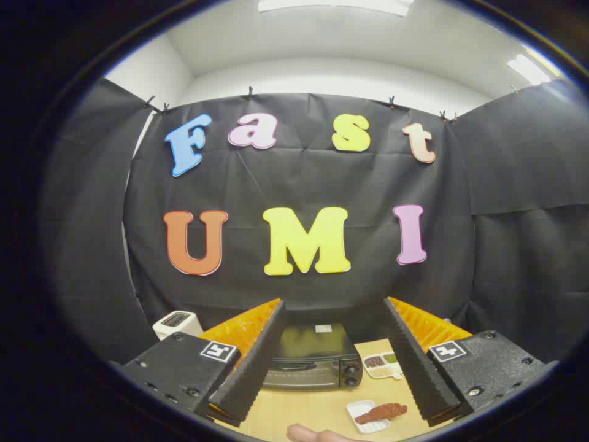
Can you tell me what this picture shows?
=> A fisheye view past two gripper jaws shows a table with a toaster oven, white dishes of food and a white appliance, in front of black curtains with colourful letters spelling "Fast UMI".
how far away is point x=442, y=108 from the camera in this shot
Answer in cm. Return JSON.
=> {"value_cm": 89.9}
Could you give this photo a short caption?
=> Gripper facing a tabletop kitchen setup
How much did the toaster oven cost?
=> The photo doesn't show what it cost.
